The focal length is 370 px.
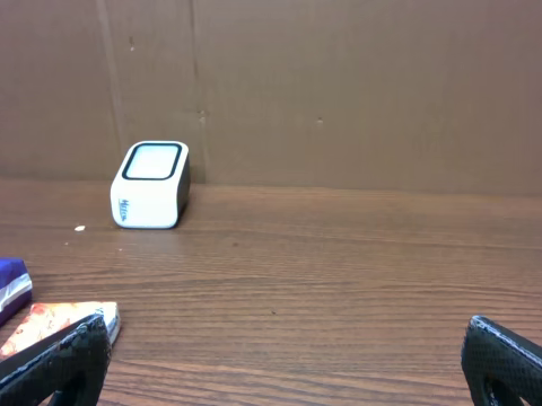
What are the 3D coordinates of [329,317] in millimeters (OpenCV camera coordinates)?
(57, 111, 353)

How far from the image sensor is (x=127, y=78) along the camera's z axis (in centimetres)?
59.3

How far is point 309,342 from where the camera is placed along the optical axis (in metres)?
0.326

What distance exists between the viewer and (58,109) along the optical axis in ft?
2.061

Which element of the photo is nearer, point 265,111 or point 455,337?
point 455,337

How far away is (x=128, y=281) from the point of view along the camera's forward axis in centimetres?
40.6

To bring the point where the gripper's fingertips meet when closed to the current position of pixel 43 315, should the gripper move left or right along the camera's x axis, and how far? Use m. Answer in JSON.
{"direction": "left", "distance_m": 0.199}

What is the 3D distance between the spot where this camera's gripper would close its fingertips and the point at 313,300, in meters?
0.291

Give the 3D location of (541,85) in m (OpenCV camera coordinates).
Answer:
(0.409, -0.178, 0.534)

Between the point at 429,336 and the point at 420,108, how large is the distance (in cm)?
37.1

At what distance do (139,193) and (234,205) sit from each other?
14.5 cm

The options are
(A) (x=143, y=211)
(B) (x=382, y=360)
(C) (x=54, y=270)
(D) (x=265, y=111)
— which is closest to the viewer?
(B) (x=382, y=360)

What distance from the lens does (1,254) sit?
17.94 inches

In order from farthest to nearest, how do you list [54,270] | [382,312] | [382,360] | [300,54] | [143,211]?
[300,54] → [143,211] → [54,270] → [382,312] → [382,360]

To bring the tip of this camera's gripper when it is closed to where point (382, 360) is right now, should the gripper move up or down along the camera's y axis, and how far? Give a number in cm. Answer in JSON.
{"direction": "down", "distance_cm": 9.9}

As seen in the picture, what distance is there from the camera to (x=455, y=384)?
0.285 metres

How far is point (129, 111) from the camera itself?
0.616m

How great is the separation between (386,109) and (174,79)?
1.117 feet

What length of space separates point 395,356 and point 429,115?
40.3 centimetres

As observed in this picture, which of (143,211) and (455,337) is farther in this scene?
(143,211)

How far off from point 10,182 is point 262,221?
473mm

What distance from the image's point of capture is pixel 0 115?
0.643 m

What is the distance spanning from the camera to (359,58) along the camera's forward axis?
544 millimetres

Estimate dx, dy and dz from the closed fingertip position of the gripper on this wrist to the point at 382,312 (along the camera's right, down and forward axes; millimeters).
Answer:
(107, 74, 263)

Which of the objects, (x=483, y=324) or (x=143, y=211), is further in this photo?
(x=143, y=211)

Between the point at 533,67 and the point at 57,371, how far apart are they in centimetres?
66.7

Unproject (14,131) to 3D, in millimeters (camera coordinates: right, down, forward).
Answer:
(-451, -126, 653)
